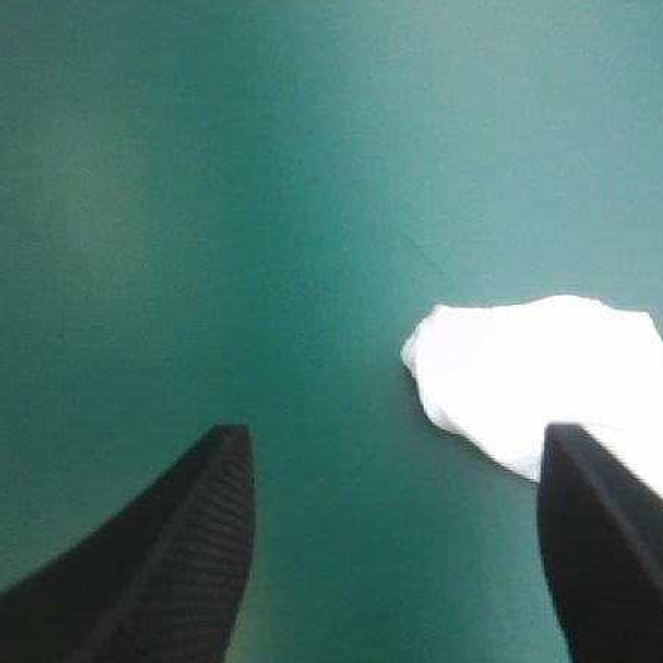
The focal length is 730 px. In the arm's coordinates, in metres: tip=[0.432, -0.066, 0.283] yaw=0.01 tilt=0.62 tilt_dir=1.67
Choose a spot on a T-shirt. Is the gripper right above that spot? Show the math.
T-shirt: pixel (636, 411)
Where the gripper would land: (433, 472)
Gap right in the image: about 0.087 m
Gap up in the image: about 0.022 m
Image right, in the arm's axes = (cos(yaw), sin(yaw)) = (cos(0.01), sin(0.01)) = (1.000, 0.010)
Image up, in the arm's axes = (-sin(yaw), cos(yaw)) = (-0.010, 1.000)
Move = gap right * image right + gap up * image up = 0.087 * (1.000, 0.010) + 0.022 * (-0.010, 1.000) = (0.087, 0.023) m
Target = tip + move = (0.432, -0.066) + (0.087, 0.023) = (0.519, -0.043) m
Length of the move = sqrt(0.087^2 + 0.023^2) = 0.090 m
Lined up (within 0.02 m)? 0.090 >= 0.02, so no
